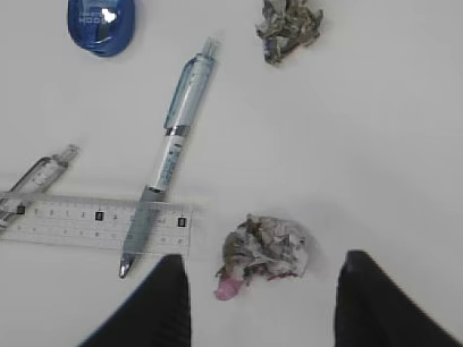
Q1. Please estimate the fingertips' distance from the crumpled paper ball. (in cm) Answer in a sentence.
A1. Measured from the fingertips, the crumpled paper ball is 18.3 cm away.

